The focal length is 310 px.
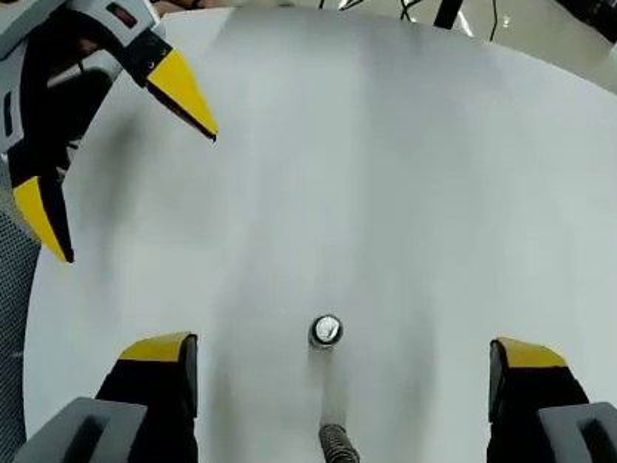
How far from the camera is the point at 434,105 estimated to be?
0.269 m

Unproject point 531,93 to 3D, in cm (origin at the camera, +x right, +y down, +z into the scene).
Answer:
(27.9, -17.0, 29.3)

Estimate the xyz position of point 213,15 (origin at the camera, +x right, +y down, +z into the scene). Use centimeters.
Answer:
(-13.1, -27.6, 32.5)

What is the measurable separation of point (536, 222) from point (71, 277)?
39.4cm

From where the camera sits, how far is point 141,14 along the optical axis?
118 millimetres

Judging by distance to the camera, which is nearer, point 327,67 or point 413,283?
point 413,283

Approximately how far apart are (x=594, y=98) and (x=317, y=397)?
1.853ft

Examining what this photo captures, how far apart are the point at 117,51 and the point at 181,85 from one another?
0.046m

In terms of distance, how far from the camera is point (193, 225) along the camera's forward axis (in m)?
0.217

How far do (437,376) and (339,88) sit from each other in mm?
256

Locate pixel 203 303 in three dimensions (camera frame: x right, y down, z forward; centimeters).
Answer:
(-7.0, 4.8, 19.6)

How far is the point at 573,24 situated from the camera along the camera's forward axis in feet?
6.795

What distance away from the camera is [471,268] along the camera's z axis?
8.23 inches

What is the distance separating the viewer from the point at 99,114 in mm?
260

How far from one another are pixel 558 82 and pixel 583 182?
0.191 metres

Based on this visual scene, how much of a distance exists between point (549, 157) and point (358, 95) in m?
0.216

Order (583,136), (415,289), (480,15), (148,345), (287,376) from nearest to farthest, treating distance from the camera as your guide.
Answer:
1. (148,345)
2. (287,376)
3. (415,289)
4. (583,136)
5. (480,15)

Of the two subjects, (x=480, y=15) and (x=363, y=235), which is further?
(x=480, y=15)

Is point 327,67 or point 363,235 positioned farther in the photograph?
point 327,67

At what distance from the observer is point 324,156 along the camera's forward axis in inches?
9.51

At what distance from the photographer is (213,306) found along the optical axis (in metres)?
0.196

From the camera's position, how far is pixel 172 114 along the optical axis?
0.257 meters

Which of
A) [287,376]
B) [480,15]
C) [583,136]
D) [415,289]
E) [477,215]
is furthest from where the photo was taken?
[480,15]
